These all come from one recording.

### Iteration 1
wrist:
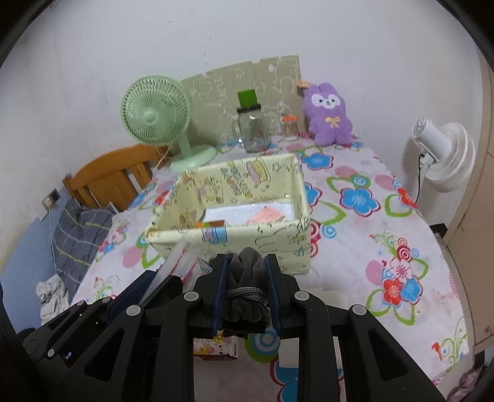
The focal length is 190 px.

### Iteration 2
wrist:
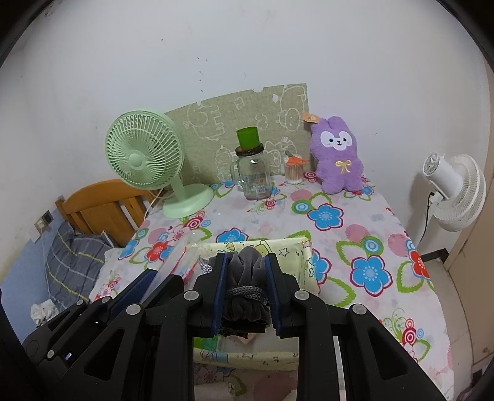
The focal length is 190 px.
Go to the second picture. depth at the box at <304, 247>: 23 cm

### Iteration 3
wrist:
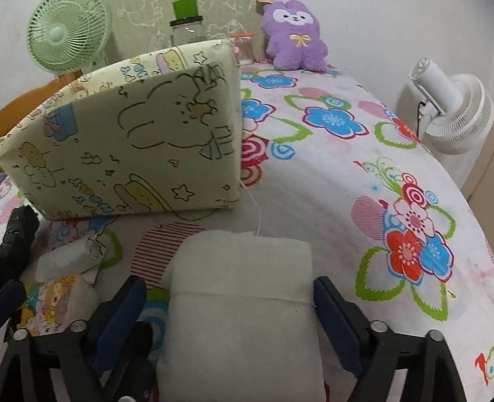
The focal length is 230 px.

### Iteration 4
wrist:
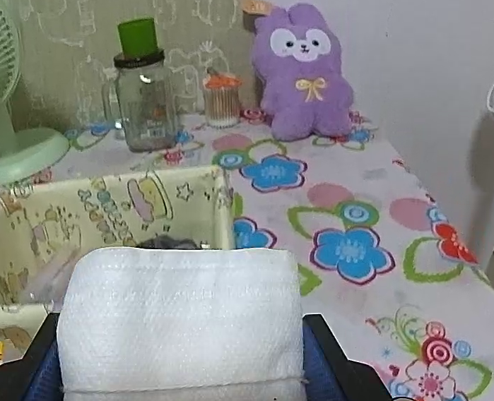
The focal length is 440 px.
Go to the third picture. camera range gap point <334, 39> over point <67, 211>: 34 cm
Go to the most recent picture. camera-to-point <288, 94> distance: 60 cm
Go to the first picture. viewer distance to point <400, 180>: 66 cm
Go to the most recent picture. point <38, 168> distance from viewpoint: 60 cm
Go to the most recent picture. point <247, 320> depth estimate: 10 cm
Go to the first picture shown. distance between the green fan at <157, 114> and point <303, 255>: 47 cm
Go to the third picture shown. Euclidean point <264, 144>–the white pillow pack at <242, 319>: 17 cm
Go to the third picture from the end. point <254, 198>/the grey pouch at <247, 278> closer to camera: the grey pouch at <247, 278>
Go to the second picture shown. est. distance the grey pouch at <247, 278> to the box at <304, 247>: 13 cm
